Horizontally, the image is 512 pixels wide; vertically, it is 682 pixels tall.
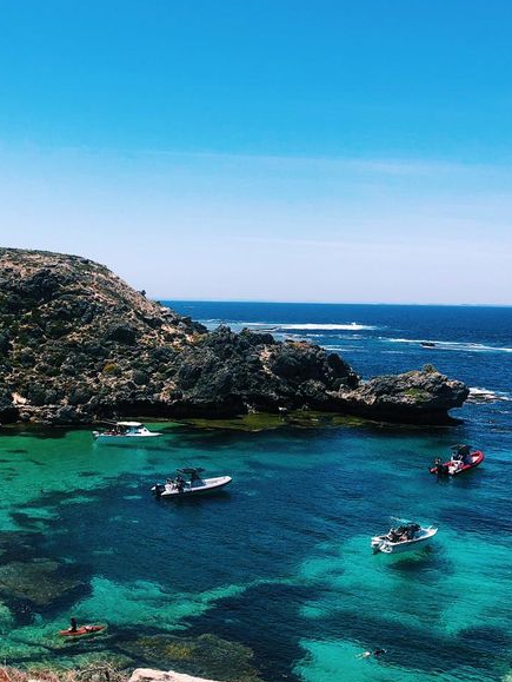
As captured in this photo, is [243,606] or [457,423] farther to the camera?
[457,423]

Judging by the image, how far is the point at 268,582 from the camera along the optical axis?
1278 inches

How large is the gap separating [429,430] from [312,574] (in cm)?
3843

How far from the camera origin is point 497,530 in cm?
4141

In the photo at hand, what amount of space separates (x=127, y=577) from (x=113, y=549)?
12.6ft

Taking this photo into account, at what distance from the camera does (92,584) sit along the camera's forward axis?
31106 millimetres

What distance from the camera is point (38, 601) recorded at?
1131 inches

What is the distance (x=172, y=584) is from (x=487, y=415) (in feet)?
177

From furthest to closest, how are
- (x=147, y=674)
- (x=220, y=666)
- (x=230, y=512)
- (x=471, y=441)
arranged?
1. (x=471, y=441)
2. (x=230, y=512)
3. (x=220, y=666)
4. (x=147, y=674)

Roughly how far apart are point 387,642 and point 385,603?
3.58 m

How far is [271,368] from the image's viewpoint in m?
75.0

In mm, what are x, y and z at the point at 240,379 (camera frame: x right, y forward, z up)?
(-1724, 71576, -4058)

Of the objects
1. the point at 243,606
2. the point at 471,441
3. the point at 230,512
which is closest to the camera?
the point at 243,606

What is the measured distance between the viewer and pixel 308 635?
27.5 metres

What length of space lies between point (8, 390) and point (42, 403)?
3502mm

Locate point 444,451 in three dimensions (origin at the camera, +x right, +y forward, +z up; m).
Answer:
(16.23, 60.70, -9.52)

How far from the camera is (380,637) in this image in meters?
27.9

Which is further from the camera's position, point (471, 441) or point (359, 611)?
point (471, 441)

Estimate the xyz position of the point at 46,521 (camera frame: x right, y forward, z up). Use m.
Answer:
(-12.19, 39.22, -10.41)

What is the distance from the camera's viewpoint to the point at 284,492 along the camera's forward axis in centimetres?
4717

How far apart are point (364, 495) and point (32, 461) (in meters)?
25.2

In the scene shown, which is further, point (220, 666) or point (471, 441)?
point (471, 441)

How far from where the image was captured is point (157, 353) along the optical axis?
74437 millimetres
